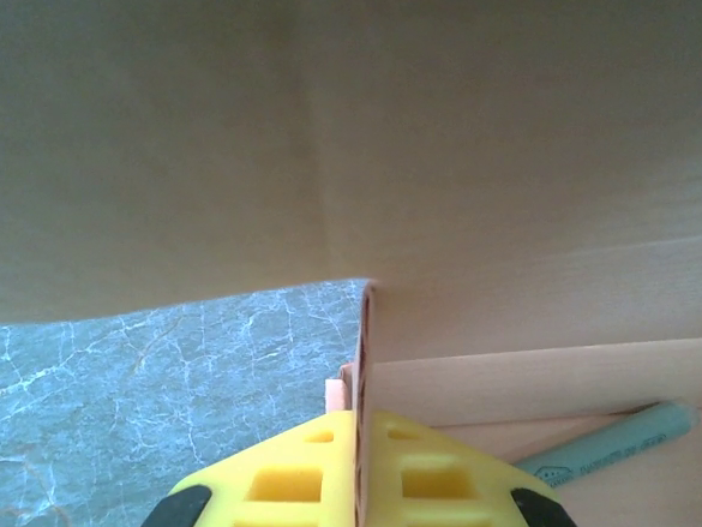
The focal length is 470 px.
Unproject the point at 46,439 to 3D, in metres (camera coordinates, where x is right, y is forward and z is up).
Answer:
(-0.110, 0.170, -0.064)

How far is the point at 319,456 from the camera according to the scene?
0.072 metres

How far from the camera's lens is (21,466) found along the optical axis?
0.164 m

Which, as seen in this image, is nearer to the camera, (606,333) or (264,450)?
(264,450)

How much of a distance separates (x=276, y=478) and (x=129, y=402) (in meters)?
0.131

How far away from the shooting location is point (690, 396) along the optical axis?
0.160 metres

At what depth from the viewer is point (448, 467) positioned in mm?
70

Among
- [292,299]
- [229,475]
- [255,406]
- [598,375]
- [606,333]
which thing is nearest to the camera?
[229,475]

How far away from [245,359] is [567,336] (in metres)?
0.121

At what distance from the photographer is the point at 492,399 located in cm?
15.2

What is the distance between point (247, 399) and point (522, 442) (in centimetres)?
10.0

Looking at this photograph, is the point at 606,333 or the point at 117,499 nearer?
the point at 606,333

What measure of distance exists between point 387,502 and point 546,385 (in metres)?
0.105

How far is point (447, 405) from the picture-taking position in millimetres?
153

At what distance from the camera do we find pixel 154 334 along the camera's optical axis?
0.652 ft

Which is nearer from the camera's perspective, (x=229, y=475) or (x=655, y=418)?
(x=229, y=475)

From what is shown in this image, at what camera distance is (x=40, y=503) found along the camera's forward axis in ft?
0.510

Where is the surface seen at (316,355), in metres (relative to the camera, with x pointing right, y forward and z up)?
(-0.014, 0.190, -0.037)

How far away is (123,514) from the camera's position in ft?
0.502

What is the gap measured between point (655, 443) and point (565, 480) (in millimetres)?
34

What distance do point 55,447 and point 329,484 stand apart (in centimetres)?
14.9

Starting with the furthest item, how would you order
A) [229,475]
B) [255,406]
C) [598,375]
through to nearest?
[255,406], [598,375], [229,475]

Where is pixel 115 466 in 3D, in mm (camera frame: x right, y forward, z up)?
(-82, 163, -70)
